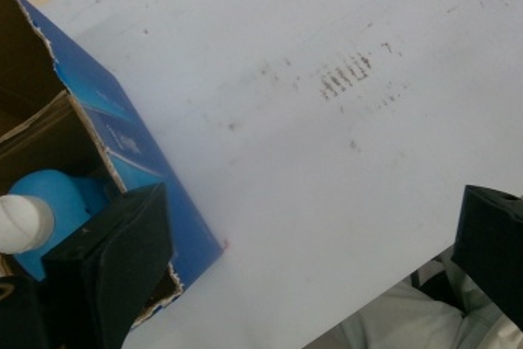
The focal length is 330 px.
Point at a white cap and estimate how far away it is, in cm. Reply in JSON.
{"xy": [9, 220], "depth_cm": 17.4}
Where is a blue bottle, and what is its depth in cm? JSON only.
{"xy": [57, 193], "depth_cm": 20.4}
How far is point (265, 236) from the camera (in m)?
0.375
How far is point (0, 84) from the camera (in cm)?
30.3
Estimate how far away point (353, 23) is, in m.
0.399
